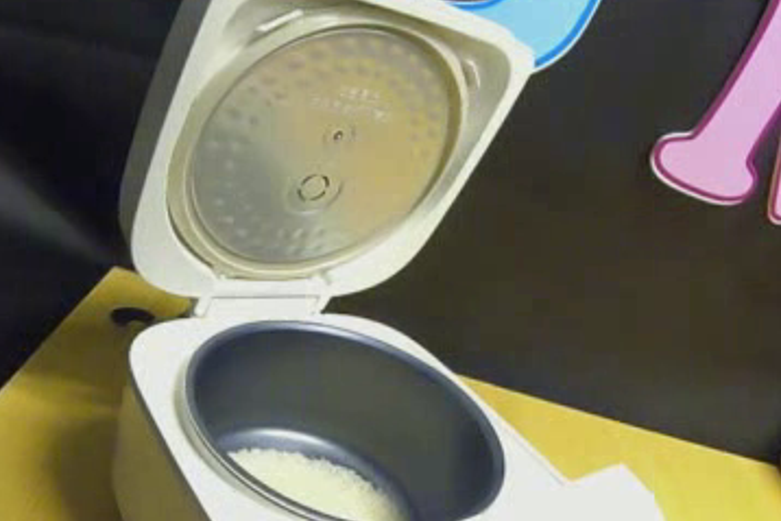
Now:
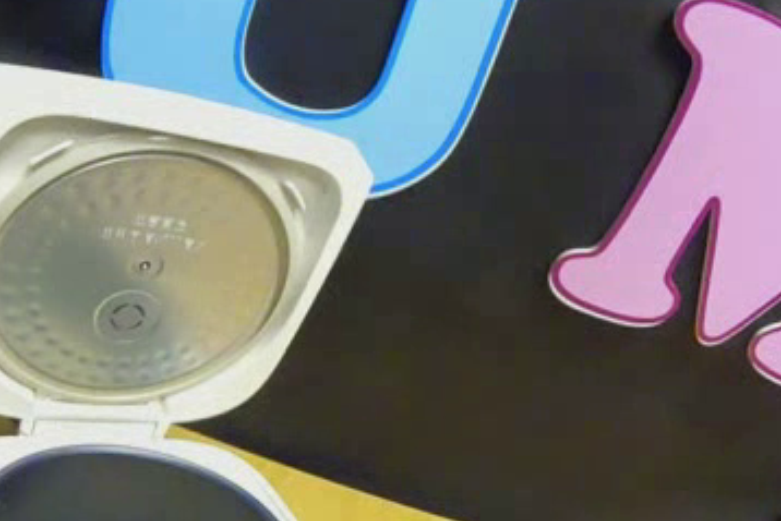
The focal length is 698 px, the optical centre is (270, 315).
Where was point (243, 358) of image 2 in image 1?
[401, 230]
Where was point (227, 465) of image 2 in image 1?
[396, 338]
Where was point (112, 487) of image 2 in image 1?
[291, 366]
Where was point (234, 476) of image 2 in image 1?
[407, 349]
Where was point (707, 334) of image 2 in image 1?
[778, 213]
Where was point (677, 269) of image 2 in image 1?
[756, 154]
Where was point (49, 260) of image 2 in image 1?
[254, 131]
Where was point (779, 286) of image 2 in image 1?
out of view
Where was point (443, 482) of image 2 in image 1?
[538, 359]
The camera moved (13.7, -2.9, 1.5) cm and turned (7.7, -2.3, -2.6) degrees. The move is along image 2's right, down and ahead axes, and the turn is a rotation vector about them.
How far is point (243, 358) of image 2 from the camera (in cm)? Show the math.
Same point in image 1: (401, 230)
Lens distortion: too large to triangulate
Depth ≈ 48.9 cm
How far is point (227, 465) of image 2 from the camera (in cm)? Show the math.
Same point in image 1: (396, 338)
Lens distortion: too large to triangulate
Depth ≈ 48.1 cm
